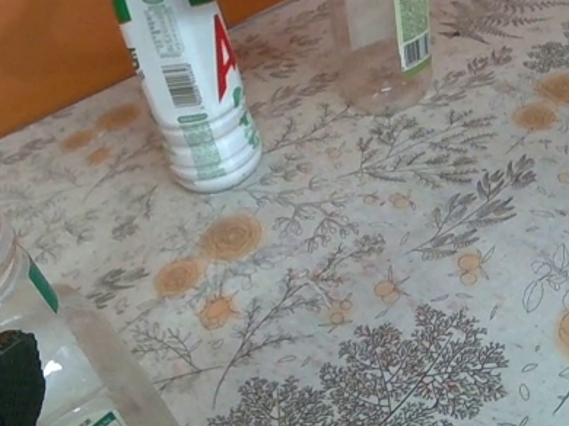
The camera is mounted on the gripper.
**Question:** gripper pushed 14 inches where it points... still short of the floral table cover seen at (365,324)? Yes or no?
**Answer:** no

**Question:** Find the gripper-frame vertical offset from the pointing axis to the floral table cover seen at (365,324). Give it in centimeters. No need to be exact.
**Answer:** down 13 centimeters

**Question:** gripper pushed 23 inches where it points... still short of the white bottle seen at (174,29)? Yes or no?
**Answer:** no

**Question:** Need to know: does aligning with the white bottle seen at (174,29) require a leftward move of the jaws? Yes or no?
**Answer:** yes

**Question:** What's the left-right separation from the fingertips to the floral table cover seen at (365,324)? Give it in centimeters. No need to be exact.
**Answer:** right 3 centimeters

